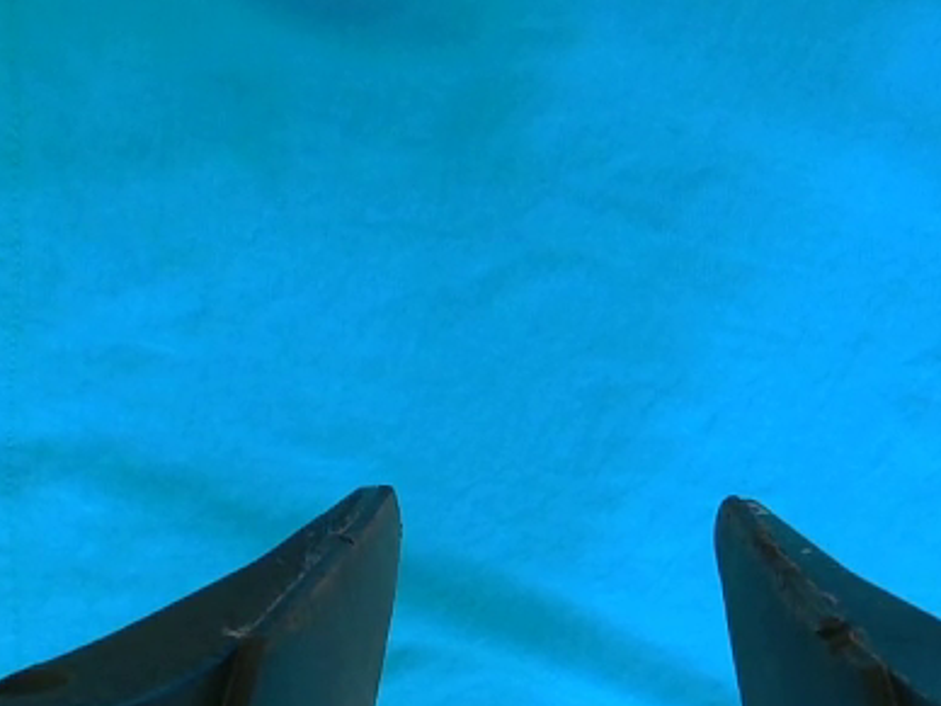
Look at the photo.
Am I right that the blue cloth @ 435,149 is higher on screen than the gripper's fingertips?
Yes.
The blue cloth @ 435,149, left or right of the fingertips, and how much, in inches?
1.1 in left.
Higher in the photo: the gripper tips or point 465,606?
The gripper tips.
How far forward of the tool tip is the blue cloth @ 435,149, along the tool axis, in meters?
0.088 m.
